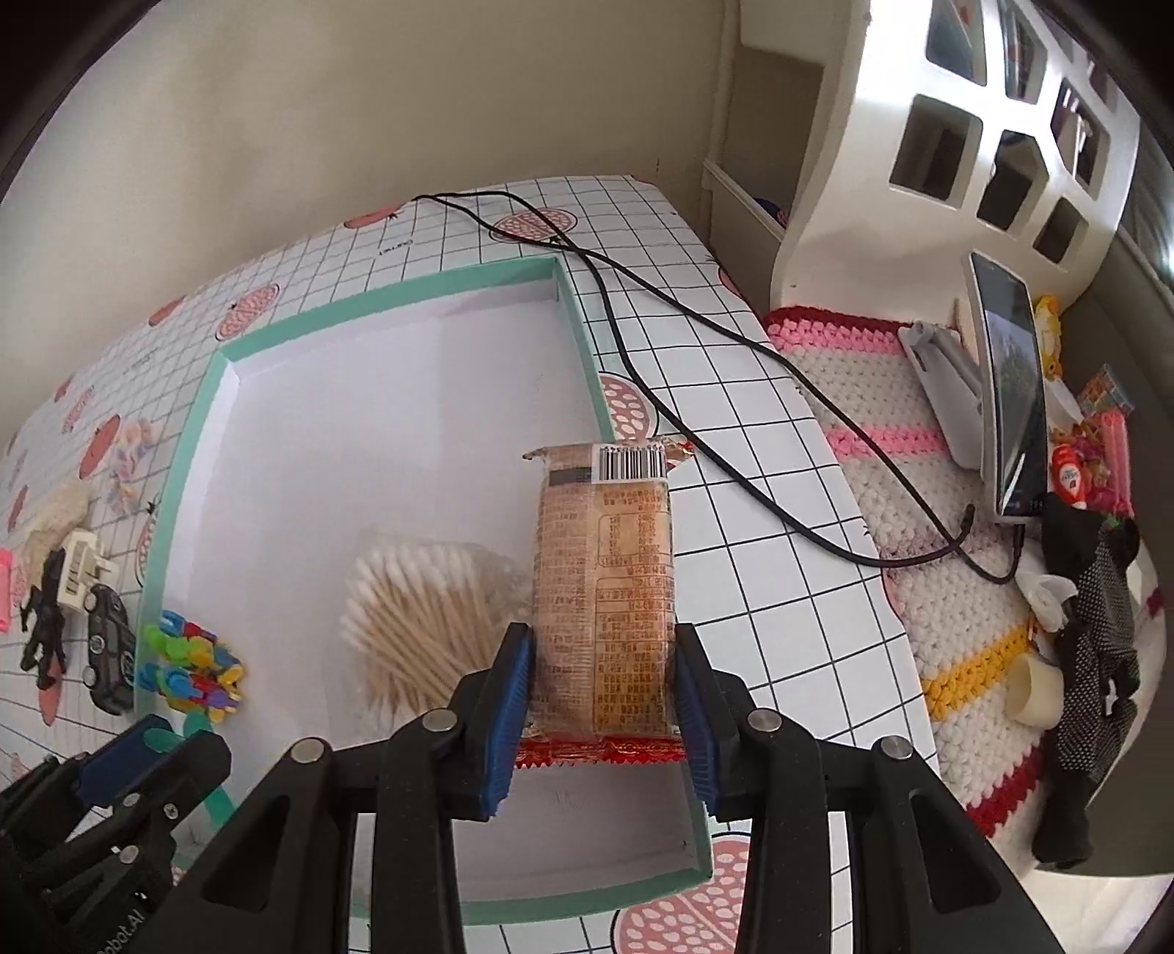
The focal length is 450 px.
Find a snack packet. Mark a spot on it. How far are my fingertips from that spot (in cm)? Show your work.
Where the fingertips would meet: pixel (598, 642), depth ≈ 12.9 cm
Snack packet: pixel (606, 580), depth ≈ 11.4 cm
Ahead = object depth - fingertip depth = 11.4 - 12.9 = -1.5 cm
Right of the fingertips ≈ 0.2 cm
Down from the fingertips ≈ -2.1 cm
Straight-line distance = √(ahead² + right² + down²) = √((-1.5)² + 0.2² + (-2.1)²) = 2.6 cm
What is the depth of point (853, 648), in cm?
15.8
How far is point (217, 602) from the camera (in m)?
0.158
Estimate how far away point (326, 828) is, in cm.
5.1
